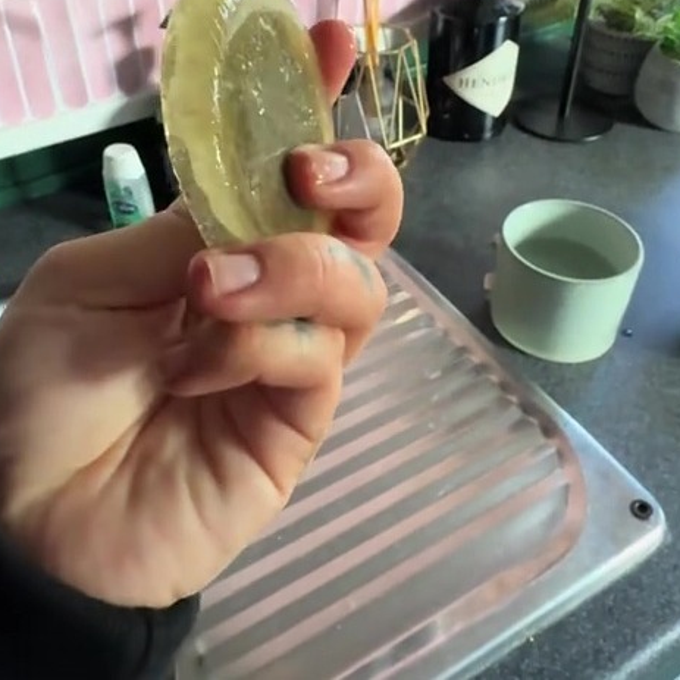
The potted plant @ (674, 52) vs the ceramic mug @ (563, 279), which is nearer the lens?
Answer: The ceramic mug
For a two-finger grasp, how wide is the ceramic mug @ (563, 279)?
Answer: 9.0 centimetres
